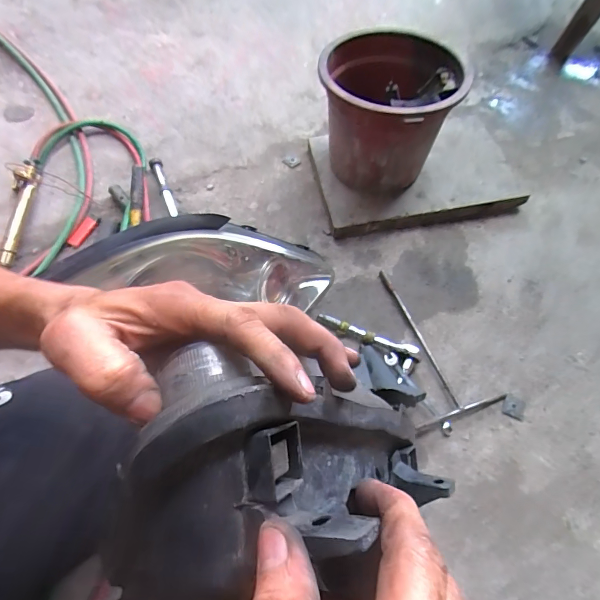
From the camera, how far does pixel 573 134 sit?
1.06m

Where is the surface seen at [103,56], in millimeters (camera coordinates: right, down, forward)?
(-469, -582, 926)

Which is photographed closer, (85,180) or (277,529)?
(277,529)

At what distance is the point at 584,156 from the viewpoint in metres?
0.99

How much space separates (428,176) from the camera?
852 millimetres

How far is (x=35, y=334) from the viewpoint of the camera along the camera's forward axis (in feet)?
0.77

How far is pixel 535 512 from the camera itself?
0.56 meters

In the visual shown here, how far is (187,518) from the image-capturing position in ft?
0.51

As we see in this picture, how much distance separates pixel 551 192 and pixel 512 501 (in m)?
0.71

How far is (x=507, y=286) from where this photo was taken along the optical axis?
765mm

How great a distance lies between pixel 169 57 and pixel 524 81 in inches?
40.06

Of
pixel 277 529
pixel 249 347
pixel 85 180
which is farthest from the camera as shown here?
pixel 85 180

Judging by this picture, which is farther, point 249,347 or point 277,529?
point 249,347

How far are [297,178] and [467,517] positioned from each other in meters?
0.72

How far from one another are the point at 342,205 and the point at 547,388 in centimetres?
50.6

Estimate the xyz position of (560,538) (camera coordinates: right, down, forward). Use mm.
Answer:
(367, 336, 547)

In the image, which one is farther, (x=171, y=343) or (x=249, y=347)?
(x=171, y=343)

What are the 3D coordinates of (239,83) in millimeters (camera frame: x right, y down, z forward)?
(-157, -561, 1006)

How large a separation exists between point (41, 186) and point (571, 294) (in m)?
1.08

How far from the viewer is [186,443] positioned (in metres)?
0.15

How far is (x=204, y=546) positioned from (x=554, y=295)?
820 mm

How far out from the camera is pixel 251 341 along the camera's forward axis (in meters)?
0.17

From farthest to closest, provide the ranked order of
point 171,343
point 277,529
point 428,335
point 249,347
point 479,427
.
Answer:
point 428,335 > point 479,427 > point 171,343 > point 249,347 > point 277,529
